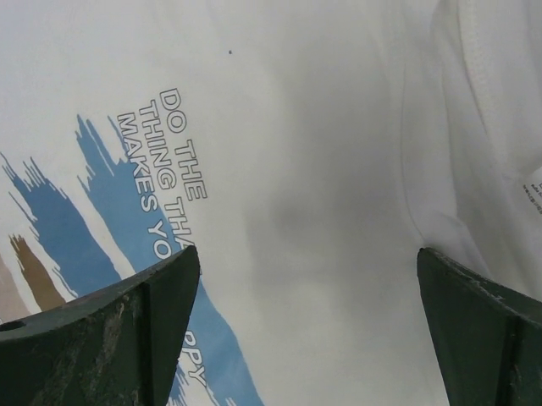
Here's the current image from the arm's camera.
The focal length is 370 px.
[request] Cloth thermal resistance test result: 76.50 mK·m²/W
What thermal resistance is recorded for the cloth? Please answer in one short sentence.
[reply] The recorded thermal resistance of the cloth is 76.50 mK·m²/W.
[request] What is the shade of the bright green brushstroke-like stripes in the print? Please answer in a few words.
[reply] The stripes are blue and brown, not green.
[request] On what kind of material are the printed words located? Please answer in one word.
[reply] Fabric
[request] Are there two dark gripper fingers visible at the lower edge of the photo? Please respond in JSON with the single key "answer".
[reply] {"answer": "yes"}
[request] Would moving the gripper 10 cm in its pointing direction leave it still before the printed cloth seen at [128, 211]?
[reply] No.
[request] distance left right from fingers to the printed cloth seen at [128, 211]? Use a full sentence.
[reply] The lateral offset of the printed cloth seen at [128, 211] from the gripper fingertips is 10.7 cm left.
